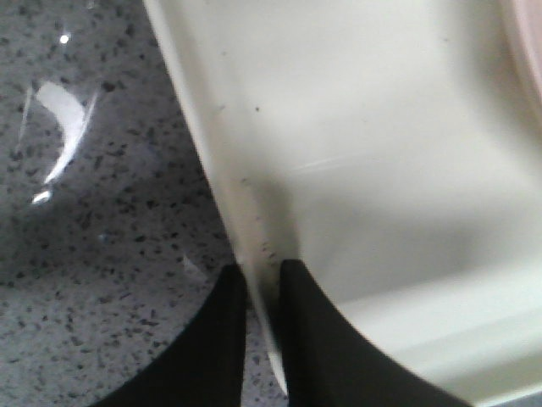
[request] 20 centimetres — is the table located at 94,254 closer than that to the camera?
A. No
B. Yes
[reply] B
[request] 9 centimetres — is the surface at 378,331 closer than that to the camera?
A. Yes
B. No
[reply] B
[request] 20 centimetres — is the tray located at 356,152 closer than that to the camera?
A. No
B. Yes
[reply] B
